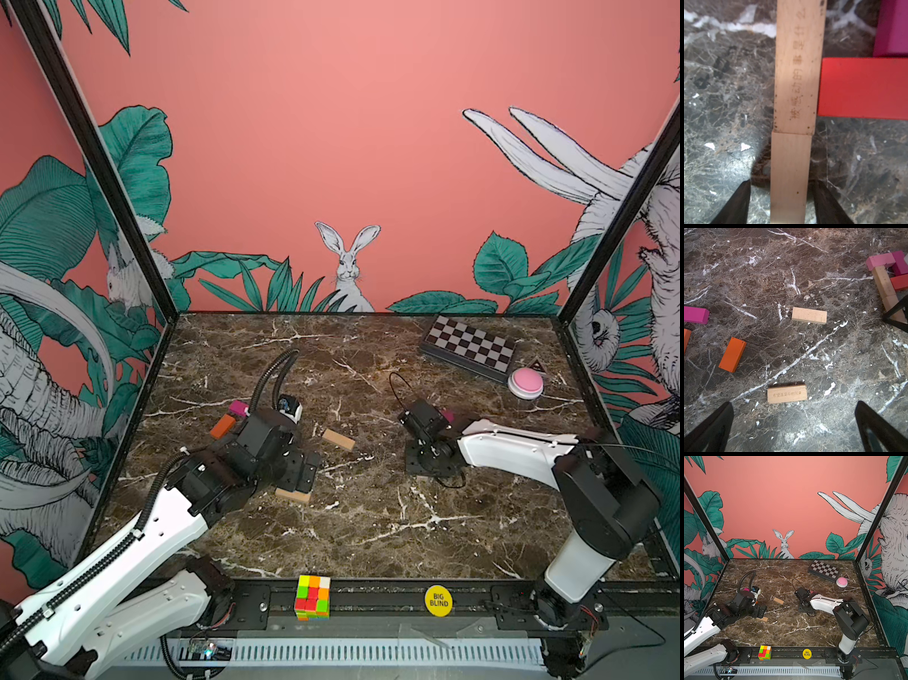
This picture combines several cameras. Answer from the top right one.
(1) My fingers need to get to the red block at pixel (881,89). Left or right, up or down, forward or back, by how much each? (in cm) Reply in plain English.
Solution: Approximately 5.2 cm to the right, 7.0 cm up and 0.2 cm forward.
